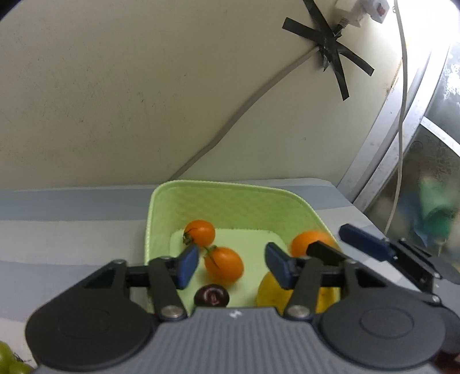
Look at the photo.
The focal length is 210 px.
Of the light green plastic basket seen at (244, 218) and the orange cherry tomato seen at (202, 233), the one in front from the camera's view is the orange cherry tomato.
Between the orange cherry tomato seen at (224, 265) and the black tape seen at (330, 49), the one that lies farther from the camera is the black tape.
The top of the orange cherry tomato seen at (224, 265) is 0.04 m above the table.
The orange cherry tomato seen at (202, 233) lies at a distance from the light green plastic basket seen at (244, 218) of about 0.07 m.
